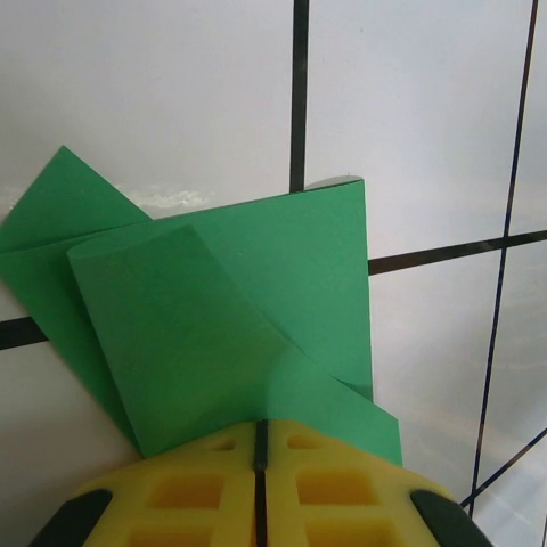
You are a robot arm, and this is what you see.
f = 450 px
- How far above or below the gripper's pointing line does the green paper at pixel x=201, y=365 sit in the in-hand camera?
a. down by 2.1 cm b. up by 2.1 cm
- b. up by 2.1 cm
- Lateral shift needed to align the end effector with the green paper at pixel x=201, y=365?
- left by 1.1 cm
